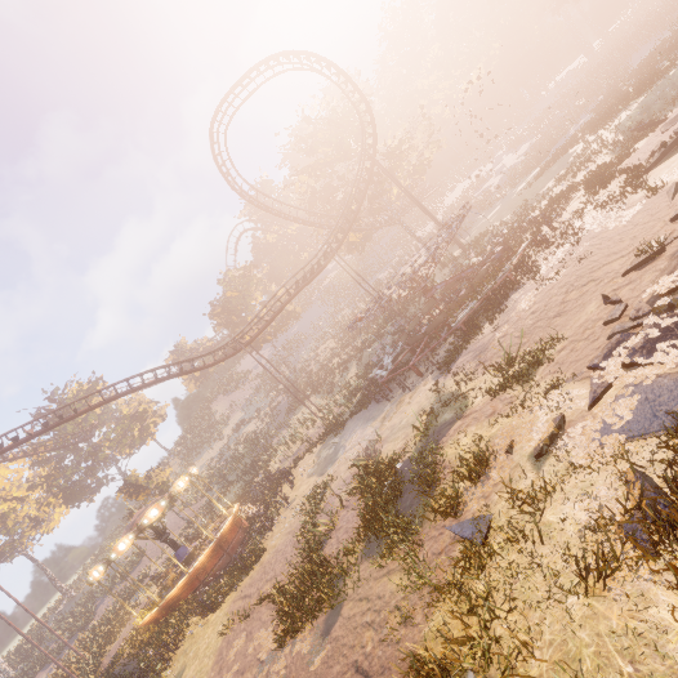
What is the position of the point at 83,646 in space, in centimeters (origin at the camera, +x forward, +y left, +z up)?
(3023, 1850, -2233)

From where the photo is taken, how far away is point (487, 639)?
17.5ft

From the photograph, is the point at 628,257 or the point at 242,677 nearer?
the point at 242,677

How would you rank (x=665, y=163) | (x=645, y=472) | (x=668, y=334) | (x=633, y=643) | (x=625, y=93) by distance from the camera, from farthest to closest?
(x=625, y=93) > (x=665, y=163) > (x=668, y=334) > (x=645, y=472) > (x=633, y=643)

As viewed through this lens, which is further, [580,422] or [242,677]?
[242,677]

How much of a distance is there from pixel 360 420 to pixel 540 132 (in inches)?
1850

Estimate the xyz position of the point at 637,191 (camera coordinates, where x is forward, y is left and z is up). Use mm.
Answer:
(15756, -11616, 5718)

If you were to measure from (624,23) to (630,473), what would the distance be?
95.9 m

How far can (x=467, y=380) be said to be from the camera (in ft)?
47.6

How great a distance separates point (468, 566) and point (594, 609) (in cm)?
301

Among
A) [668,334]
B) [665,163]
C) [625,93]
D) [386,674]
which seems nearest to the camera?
[386,674]

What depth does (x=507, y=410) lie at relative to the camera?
1085 centimetres

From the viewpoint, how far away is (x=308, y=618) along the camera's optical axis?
1041cm

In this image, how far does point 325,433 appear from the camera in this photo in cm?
2730

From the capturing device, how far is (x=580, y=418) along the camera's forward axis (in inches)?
328

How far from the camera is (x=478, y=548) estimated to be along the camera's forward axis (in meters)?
7.25

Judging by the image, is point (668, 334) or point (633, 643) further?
point (668, 334)

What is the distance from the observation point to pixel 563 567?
5.66 m

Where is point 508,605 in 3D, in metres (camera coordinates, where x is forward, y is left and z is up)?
(5.72, -2.40, -3.77)

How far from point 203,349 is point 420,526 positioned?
2717 inches

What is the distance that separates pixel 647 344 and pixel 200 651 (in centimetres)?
1760

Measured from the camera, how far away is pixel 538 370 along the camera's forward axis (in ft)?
37.4

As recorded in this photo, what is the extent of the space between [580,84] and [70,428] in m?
76.5
